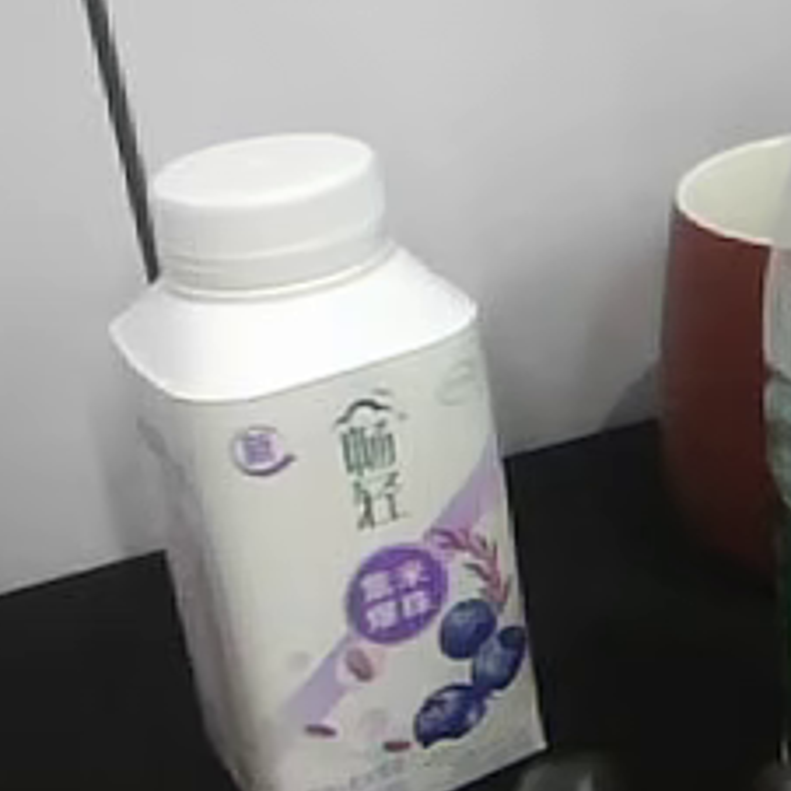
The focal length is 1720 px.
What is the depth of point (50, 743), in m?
0.350
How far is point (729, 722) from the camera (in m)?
0.338
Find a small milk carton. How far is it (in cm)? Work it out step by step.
Pixel: (316, 404)
Edges: (169, 524), (496, 445)
Size in pixels = sqrt((496 - 169)^2 + (524 - 445)^2) = 336 px
Real size ≈ 5.9 cm
Depth = focal length * real size / size in pixels = 1720 * 5.9 / 336 = 30.2 cm
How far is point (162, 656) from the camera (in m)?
0.376
